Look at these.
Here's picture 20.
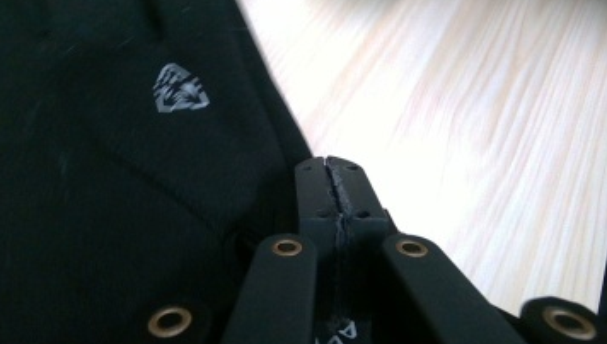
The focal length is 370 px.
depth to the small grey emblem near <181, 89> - 106 millimetres
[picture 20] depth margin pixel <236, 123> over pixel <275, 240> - 34 millimetres
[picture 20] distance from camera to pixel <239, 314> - 55 millimetres
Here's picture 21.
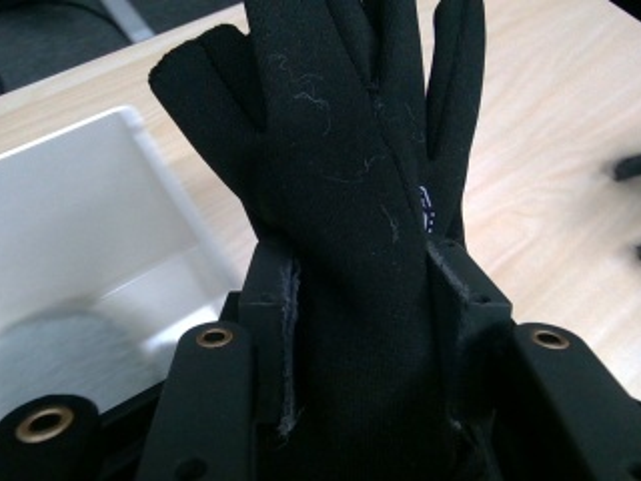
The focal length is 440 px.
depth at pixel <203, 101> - 103 millimetres
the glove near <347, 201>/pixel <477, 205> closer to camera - the glove near <347, 201>
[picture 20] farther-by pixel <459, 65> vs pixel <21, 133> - 79 millimetres
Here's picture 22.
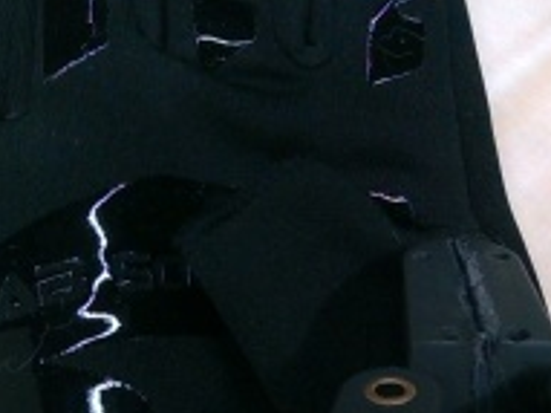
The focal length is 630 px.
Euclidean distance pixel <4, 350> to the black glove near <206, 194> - 35 millimetres
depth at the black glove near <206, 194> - 103 millimetres
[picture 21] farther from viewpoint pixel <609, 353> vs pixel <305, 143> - pixel <609, 353>
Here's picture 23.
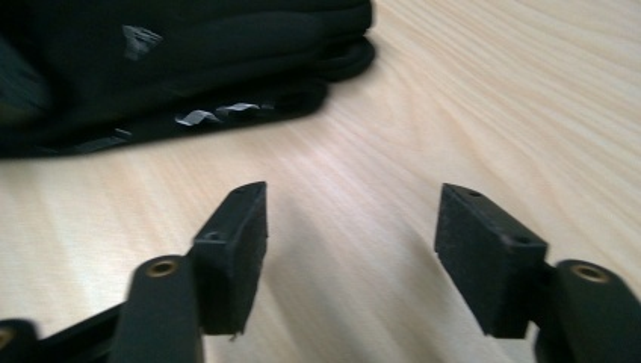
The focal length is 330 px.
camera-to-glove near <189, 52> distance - 129 millimetres
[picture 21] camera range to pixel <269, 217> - 103 millimetres
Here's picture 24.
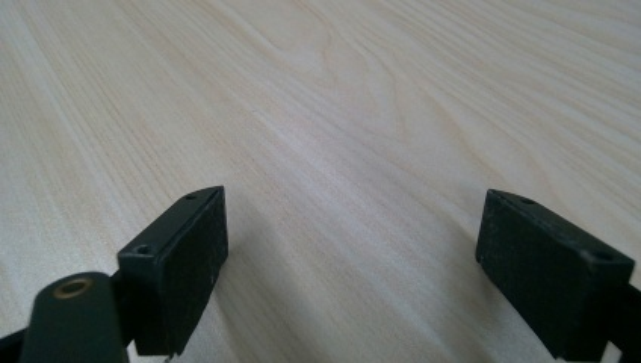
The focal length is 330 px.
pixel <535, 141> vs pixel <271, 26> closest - pixel <535, 141>
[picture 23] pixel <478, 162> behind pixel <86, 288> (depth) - 23 millimetres
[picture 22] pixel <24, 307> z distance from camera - 95 millimetres
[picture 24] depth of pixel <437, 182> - 117 millimetres
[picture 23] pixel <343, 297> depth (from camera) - 109 millimetres
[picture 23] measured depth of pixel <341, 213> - 123 millimetres
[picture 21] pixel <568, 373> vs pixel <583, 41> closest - pixel <568, 373>
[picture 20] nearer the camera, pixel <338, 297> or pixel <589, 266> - pixel <338, 297>
